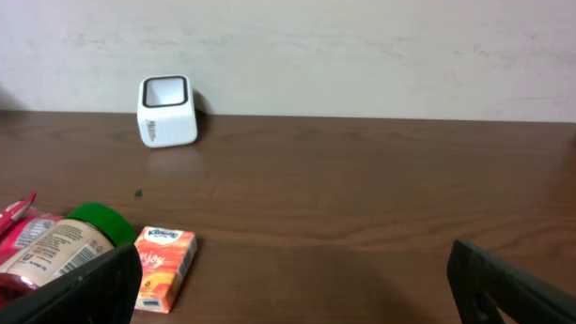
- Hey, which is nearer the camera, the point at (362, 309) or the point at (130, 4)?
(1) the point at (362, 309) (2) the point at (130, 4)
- 1
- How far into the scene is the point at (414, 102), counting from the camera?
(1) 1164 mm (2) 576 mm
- 2
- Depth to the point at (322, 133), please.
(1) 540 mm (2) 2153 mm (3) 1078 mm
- 1
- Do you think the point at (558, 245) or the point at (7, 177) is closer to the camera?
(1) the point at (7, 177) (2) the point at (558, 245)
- 2
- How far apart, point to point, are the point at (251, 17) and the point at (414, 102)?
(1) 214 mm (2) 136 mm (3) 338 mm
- 3
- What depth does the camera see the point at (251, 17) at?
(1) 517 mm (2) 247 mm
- 1
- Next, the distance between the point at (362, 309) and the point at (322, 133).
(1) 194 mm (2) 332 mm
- 2
